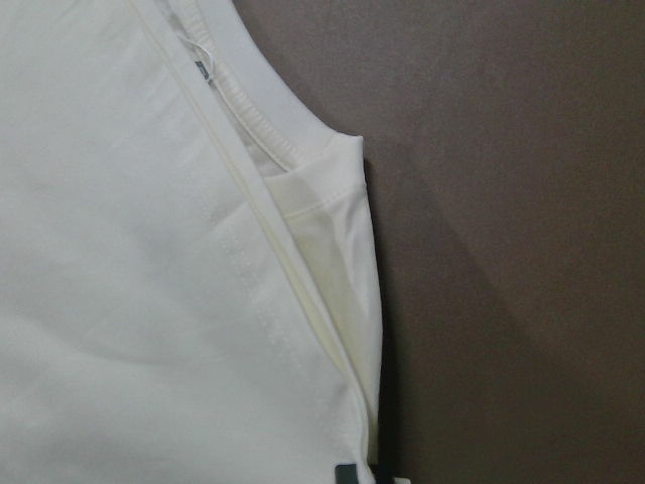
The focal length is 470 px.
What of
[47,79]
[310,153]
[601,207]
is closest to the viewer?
[601,207]

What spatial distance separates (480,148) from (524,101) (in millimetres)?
27

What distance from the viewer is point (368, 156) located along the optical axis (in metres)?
0.210

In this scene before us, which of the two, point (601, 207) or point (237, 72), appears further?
point (237, 72)

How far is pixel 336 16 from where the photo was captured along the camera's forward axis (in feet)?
0.729

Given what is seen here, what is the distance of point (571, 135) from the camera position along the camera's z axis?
0.626 feet

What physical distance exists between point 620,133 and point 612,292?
0.064 meters

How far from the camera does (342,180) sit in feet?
0.690

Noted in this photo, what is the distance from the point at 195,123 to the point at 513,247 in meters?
0.157

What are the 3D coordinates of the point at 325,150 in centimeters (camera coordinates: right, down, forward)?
(0.1, -4.1, 21.3)

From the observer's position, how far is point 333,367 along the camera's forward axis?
18.3 cm

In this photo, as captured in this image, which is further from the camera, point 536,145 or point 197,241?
point 197,241

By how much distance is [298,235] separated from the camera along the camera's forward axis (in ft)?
0.681

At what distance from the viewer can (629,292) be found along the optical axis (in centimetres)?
17.9

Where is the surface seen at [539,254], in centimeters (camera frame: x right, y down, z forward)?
(8.7, 0.6, 18.8)

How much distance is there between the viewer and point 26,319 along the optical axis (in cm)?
24.2

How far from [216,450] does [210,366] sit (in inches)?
1.39

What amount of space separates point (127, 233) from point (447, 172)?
0.157 metres

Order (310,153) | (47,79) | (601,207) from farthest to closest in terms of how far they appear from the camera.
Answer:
(47,79)
(310,153)
(601,207)

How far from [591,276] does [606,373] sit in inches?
1.46

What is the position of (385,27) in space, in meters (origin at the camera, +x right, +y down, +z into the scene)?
(0.029, -0.099, 0.216)

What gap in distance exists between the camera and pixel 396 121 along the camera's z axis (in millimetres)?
208

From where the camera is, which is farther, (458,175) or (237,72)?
(237,72)
